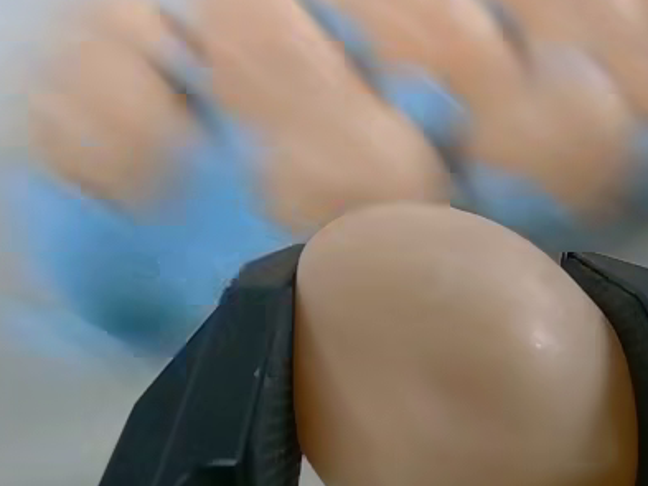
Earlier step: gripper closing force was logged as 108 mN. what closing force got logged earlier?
108 mN
Q: distance between the egg near x=462, y=391 and pixel x=281, y=414?
About 0.019 m
Which of pixel x=455, y=65 and the egg near x=462, y=391 is at the greater distance from the camera?
Pixel x=455, y=65
What's the z-distance of pixel x=360, y=387 from the camera?
About 0.072 m
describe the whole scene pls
Two black gripper fingers hold a smooth light-brown egg up close at the bottom right. Behind it, several blurry tan rounded shapes, likely more eggs, sit in or on something blue. The surface around them is pale grey.
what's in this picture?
A brown, egg-like object is held between two black gripper fingers, with blurry tan rounded shapes and something blue behind it.
How far off is pixel x=284, y=129 from whoever took this picture?
About 0.164 m
